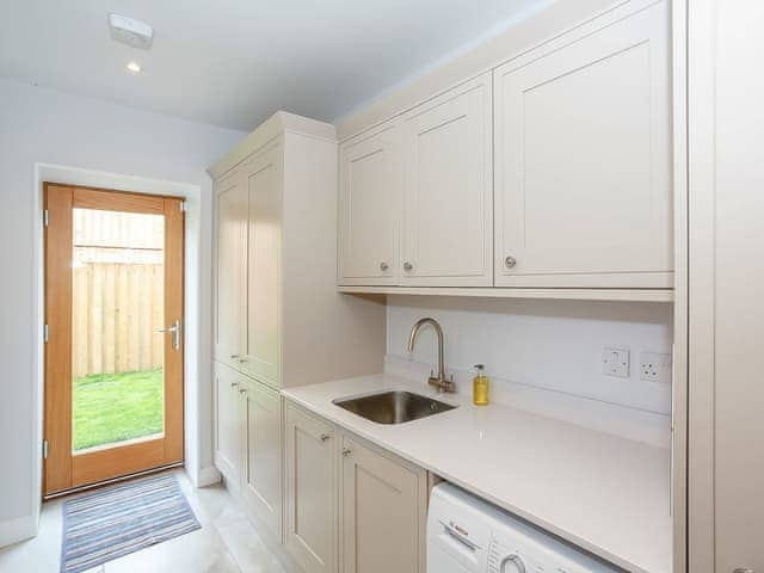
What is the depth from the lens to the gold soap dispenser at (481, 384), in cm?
176.6
